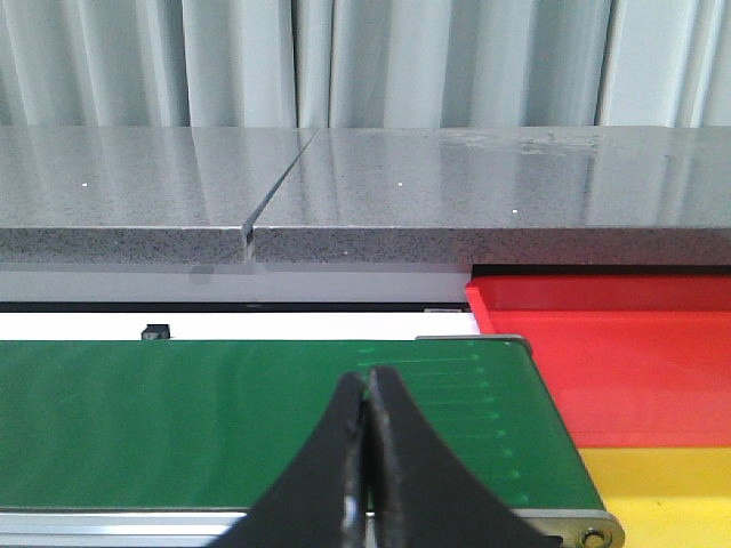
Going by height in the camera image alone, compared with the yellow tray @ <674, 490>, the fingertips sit higher.
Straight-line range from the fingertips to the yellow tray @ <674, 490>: 315 mm.
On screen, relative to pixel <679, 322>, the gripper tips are lower.
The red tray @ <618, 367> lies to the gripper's right.
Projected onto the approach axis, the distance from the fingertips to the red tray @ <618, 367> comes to 325 mm.
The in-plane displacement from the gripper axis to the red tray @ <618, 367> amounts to 214 mm right and 184 mm down.
